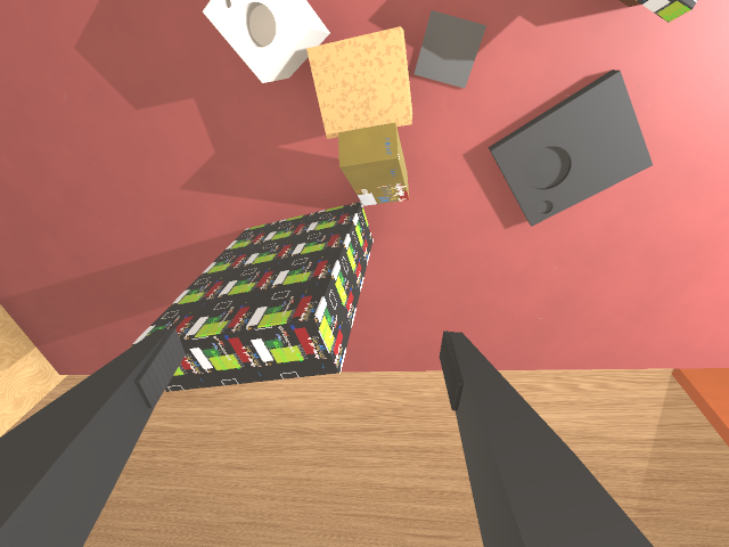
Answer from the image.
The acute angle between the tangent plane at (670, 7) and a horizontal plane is 67 deg.
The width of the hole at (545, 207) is 1.5 cm.
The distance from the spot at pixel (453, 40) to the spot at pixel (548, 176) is 15.9 cm.
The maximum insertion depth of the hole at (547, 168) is 0.5 cm.
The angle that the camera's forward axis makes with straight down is 33 deg.
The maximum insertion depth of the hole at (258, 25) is 1.7 cm.
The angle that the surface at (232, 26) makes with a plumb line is 90 deg.
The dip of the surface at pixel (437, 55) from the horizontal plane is 0 deg.
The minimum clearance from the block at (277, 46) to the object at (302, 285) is 14.0 cm.
